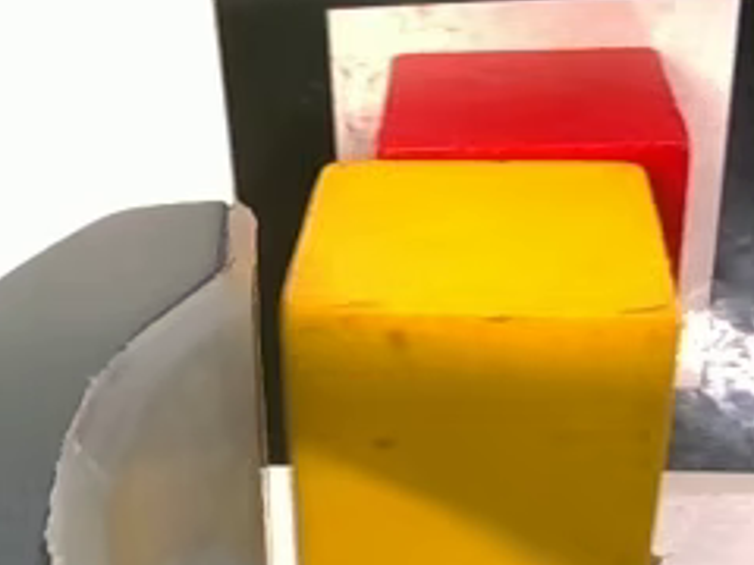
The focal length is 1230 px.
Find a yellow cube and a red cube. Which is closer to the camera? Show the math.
Yellow cube: pixel (482, 381), depth ≈ 12.7 cm
Red cube: pixel (538, 95), depth ≈ 17.3 cm
Comparison: 12.7 < 17.3
Closer to the camera: yellow cube
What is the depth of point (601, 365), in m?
0.124
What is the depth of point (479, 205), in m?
0.146
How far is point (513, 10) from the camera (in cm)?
18.8
